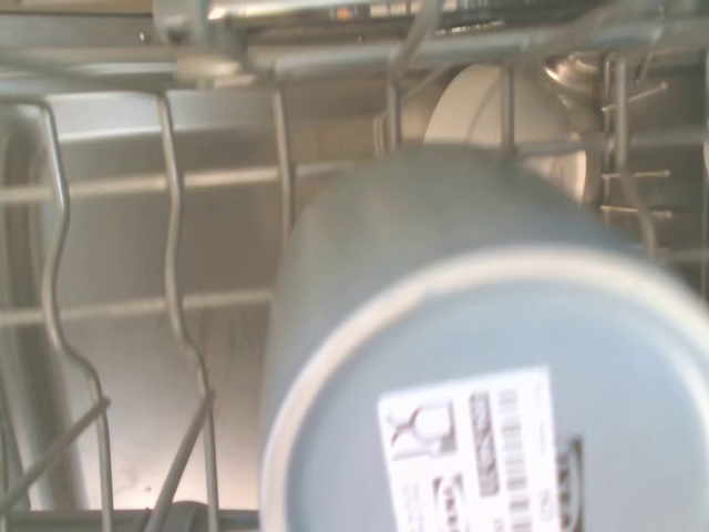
Is the camera more than 18cm away from the grey-blue mug cup near (465, 366)?
No.
what is distance of pixel (366, 407) to the camera
Answer in centimeters.
9.5
Would pixel (561, 376) be more than 6cm from the camera in this shot?
Yes.
